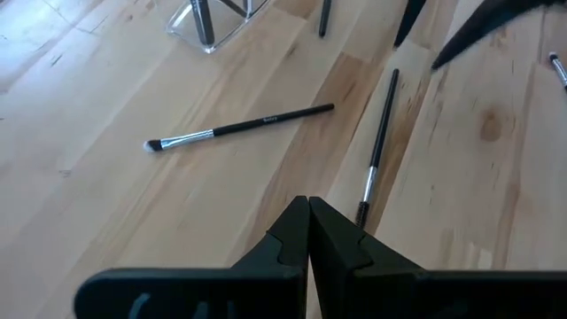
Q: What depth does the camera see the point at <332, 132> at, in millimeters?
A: around 239 mm
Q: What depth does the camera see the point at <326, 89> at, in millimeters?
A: around 254 mm
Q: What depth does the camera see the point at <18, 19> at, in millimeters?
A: around 252 mm
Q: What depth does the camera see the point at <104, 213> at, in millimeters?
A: around 202 mm
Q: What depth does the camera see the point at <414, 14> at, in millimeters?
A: around 206 mm
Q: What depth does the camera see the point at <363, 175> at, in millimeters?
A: around 228 mm
